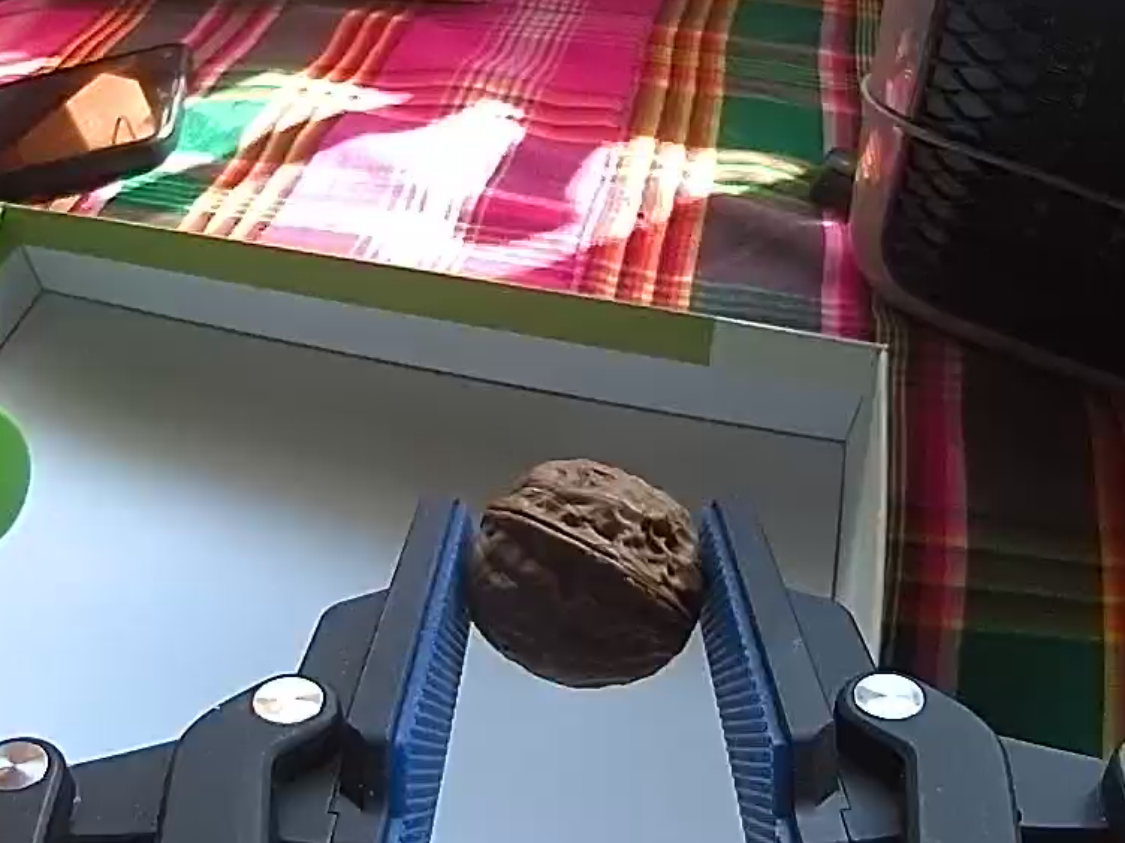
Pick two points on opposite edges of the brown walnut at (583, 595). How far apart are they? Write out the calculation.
Real span ≈ 2.8 cm
Edge pixels: (564, 684), (611, 466)
Apparent span = √((611 − 564)² + (684 − 466)²) = 223 px
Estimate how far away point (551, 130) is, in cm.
30.4
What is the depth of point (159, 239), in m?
0.218
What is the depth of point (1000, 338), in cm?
21.8
